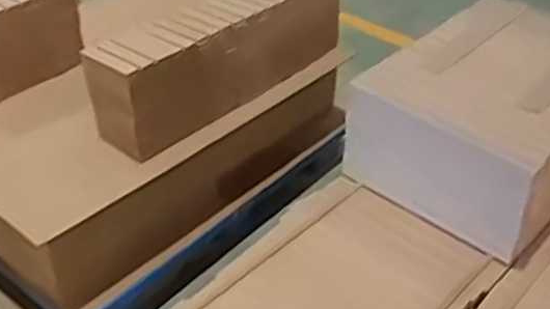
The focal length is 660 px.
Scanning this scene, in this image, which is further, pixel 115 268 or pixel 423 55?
pixel 115 268

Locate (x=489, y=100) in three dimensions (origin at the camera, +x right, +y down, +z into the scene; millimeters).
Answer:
(423, -108, 1289)

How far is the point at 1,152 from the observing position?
1.617 metres

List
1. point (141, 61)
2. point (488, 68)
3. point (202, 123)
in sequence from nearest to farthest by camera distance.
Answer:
point (488, 68)
point (141, 61)
point (202, 123)

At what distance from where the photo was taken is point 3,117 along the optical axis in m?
1.698

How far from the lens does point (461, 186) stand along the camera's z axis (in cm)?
126.9

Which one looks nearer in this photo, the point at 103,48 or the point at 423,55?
the point at 423,55

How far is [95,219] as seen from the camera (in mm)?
1659

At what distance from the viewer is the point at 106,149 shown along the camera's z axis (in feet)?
5.598

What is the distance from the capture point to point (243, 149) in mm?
1994

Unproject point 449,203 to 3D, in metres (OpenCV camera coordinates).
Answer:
(0.348, 0.098, 1.302)

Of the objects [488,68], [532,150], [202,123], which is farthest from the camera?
[202,123]

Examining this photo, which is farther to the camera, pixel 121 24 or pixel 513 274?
pixel 121 24

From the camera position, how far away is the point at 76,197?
64.12 inches

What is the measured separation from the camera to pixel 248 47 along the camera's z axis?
182.5 centimetres

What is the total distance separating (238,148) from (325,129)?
0.332 meters

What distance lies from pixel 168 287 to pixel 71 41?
0.755 m

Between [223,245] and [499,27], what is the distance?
1.008m

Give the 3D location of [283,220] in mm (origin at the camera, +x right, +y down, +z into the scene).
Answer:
(18, 134, 1355)

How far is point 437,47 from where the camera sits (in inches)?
55.13

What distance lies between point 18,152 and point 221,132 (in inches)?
21.35

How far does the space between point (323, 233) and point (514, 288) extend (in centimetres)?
38.6

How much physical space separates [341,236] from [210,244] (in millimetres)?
693
